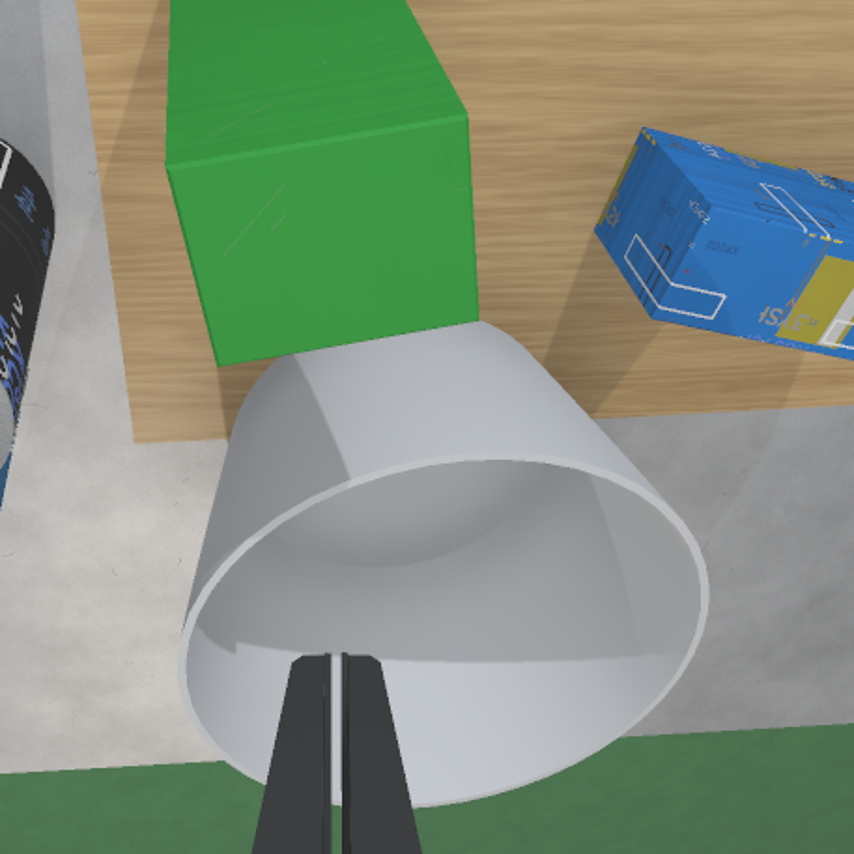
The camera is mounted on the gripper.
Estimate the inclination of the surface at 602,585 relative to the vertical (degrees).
11
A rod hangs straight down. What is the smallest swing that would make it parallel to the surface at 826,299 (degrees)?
90
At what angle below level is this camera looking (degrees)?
50
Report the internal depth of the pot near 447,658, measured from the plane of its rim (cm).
11
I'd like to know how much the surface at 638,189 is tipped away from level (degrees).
90
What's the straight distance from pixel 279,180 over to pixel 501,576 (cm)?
30
